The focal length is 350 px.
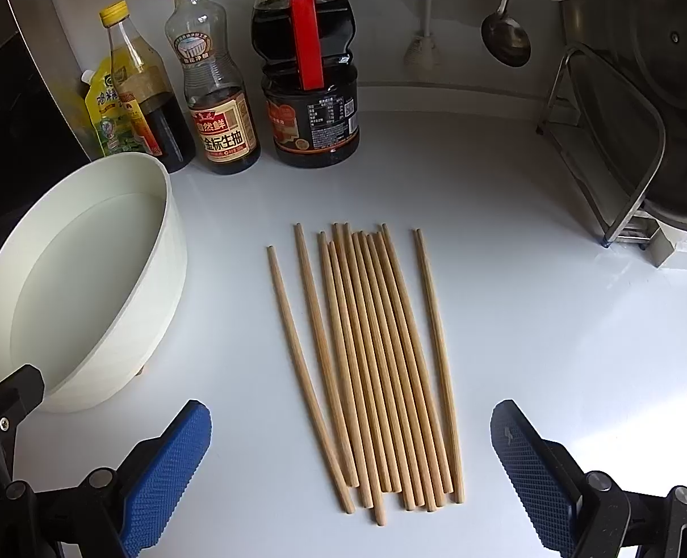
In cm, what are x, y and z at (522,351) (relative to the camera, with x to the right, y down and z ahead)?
(14.8, 5.7, 25.7)

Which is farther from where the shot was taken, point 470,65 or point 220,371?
point 470,65

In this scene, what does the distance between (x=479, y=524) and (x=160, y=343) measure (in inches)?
11.88

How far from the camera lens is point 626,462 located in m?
0.19

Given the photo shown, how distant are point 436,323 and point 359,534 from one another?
0.17 metres

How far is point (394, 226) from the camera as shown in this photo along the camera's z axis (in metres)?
0.33

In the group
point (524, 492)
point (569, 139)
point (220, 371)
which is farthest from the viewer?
point (569, 139)

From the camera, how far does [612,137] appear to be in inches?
11.02

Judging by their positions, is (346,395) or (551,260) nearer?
(346,395)

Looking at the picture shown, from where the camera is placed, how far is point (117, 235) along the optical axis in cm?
32.7

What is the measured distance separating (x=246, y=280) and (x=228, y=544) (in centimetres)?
22.5

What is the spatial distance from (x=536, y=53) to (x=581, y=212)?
0.764 ft

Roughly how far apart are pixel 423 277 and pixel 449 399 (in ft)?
0.36

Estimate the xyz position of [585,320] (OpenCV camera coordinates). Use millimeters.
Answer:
(224, 33, 267)

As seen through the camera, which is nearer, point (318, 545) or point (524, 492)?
point (524, 492)

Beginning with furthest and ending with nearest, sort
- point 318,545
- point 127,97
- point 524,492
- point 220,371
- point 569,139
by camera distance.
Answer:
1. point 569,139
2. point 127,97
3. point 220,371
4. point 318,545
5. point 524,492

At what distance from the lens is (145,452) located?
73 millimetres

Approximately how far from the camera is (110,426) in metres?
0.24

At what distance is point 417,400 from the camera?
240mm

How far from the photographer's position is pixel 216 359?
0.887ft

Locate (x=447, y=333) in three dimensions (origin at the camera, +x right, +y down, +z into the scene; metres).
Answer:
(0.084, 0.043, 0.271)

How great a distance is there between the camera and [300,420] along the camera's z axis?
24.0cm

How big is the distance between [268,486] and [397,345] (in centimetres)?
14.5
